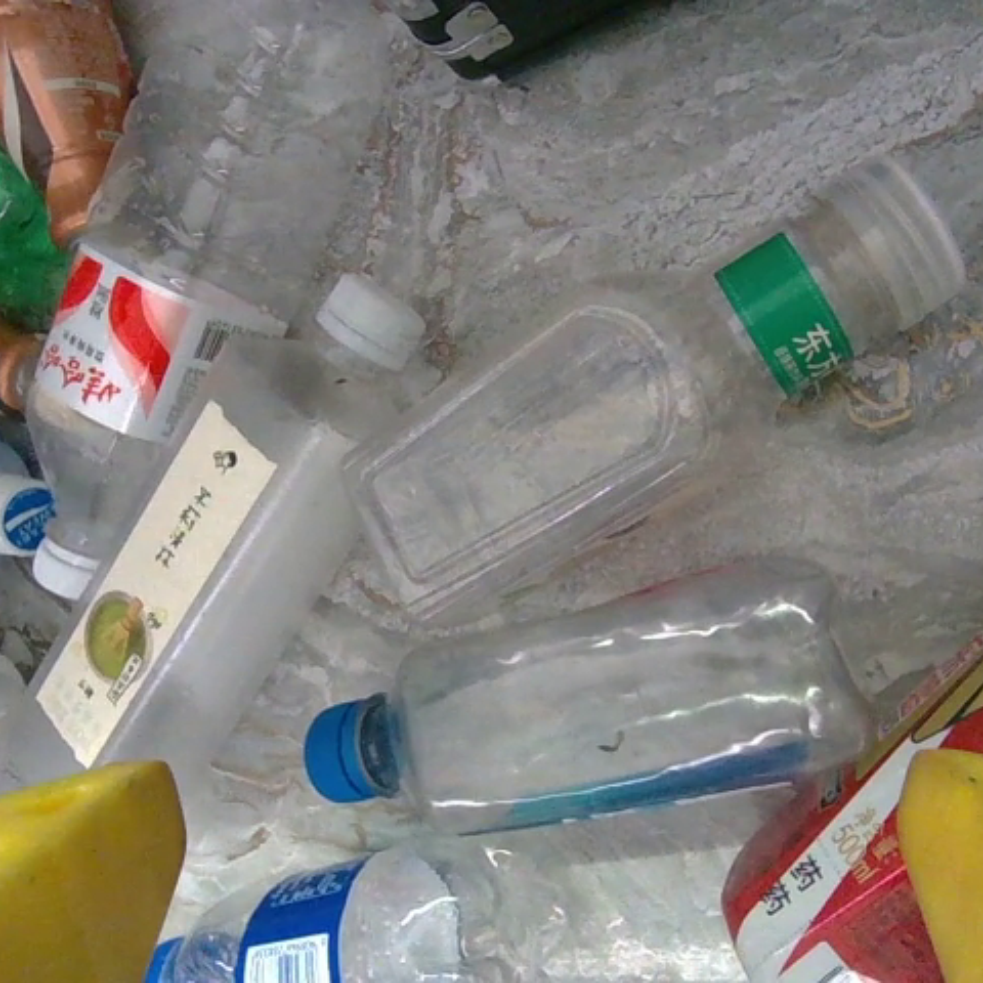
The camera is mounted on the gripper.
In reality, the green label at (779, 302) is 1.8 centimeters wide.
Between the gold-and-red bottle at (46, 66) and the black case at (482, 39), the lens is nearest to the black case.
